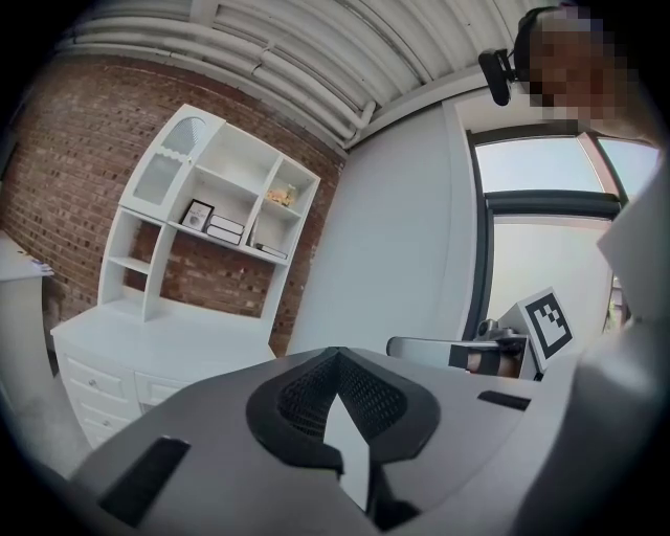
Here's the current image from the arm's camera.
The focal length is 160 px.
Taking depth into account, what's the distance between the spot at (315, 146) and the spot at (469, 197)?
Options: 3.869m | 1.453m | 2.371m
1.453m
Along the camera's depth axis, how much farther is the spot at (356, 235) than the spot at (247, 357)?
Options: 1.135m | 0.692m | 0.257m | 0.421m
0.421m
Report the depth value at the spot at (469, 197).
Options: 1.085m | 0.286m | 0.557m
0.557m
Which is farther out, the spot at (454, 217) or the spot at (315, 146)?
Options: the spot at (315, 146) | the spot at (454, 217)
the spot at (315, 146)
